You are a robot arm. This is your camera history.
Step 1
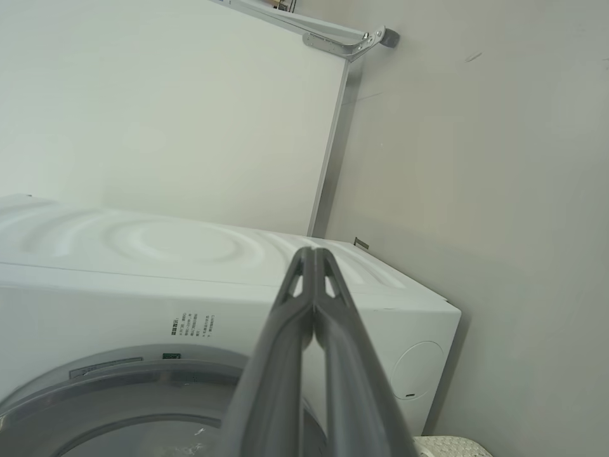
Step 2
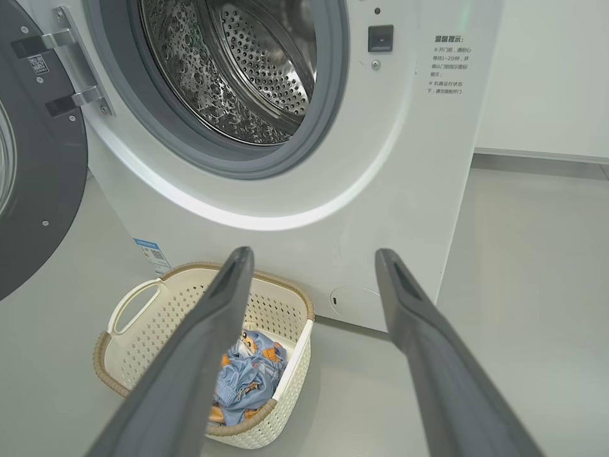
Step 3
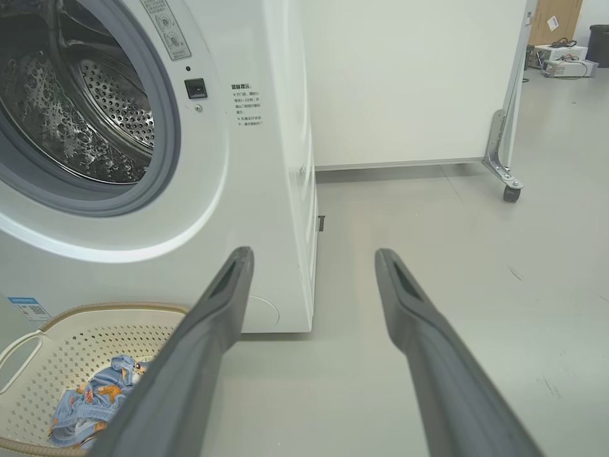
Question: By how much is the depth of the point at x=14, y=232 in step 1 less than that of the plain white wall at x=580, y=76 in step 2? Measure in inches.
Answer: 11.4

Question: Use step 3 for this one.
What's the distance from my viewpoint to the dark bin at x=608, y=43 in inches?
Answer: 84.0

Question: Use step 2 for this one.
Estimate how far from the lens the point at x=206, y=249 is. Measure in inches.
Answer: 20.9

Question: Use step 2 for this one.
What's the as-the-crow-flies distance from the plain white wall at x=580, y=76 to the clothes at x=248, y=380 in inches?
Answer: 36.1

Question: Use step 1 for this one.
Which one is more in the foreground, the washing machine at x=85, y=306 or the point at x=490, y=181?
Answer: washing machine at x=85, y=306

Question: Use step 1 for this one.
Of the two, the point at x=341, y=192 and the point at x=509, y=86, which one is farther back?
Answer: point at x=341, y=192

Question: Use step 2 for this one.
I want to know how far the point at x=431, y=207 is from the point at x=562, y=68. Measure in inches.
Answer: 26.0

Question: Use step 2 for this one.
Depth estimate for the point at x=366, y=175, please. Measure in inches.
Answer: 13.4

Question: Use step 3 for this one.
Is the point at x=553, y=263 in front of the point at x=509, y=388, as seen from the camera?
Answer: No

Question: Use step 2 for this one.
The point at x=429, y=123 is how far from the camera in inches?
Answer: 11.0

